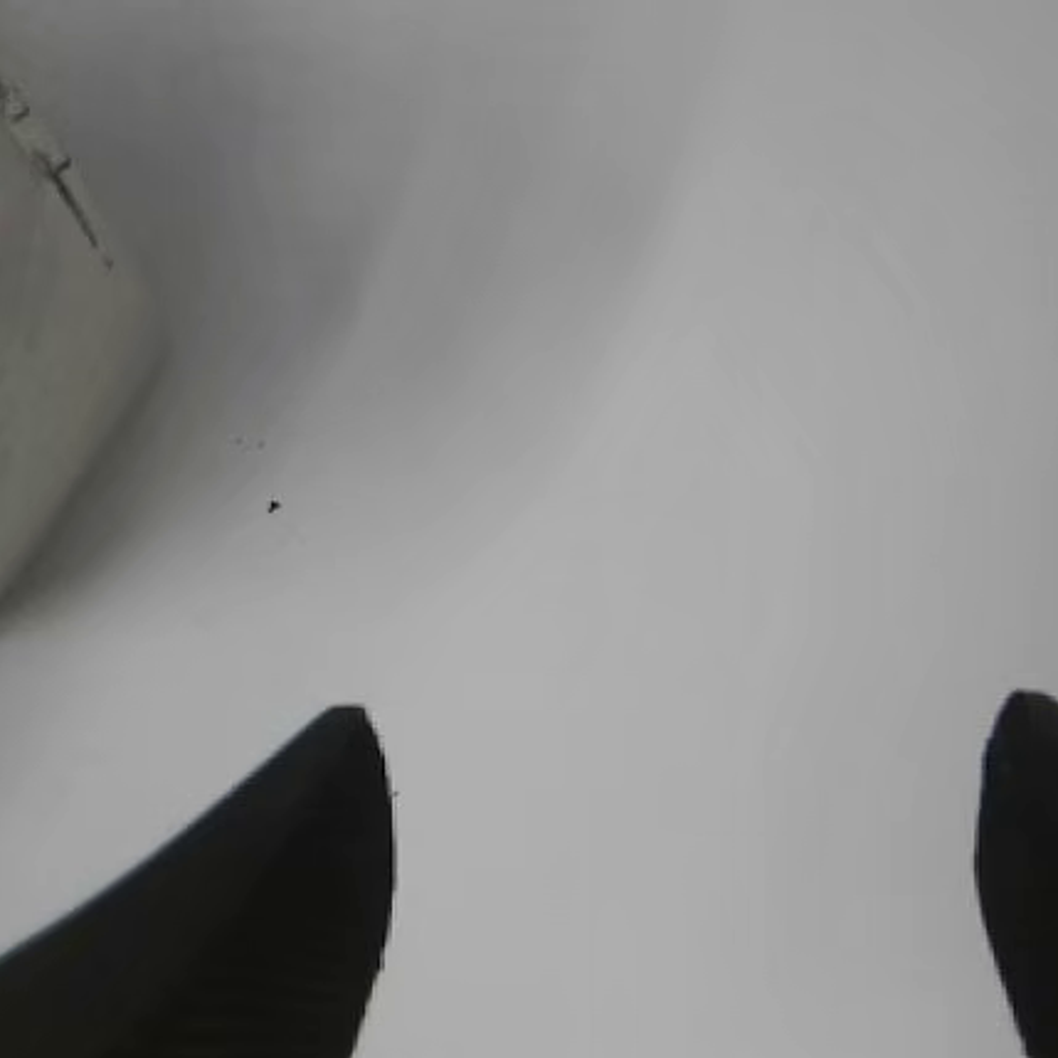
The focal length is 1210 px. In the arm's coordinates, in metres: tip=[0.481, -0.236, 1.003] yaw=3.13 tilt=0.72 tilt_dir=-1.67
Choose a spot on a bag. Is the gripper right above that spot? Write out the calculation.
Bag: at (1, 368)
Where the gripper would land: (619, 873)
Error right in the image ~ -0.138 m
Error up in the image ~ 0.106 m
Image right, in the arm's axes = (cos(yaw), sin(yaw)) = (cos(3.13), sin(3.13)) = (-1.000, 0.012)
Image up, in the arm's axes = (-sin(yaw), cos(yaw)) = (-0.012, -1.000)
Move = error right * image right + error up * image up = -0.138 * (-1.000, 0.012) + 0.106 * (-0.012, -1.000) = (0.137, -0.108) m
Target = tip + move = (0.481, -0.236) + (0.137, -0.108) = (0.618, -0.344) m
Length of the move = sqrt(0.137**2 + (-0.108)**2) = 0.174 m
Lined up (within 0.02 m)? 0.174 >= 0.02, so no
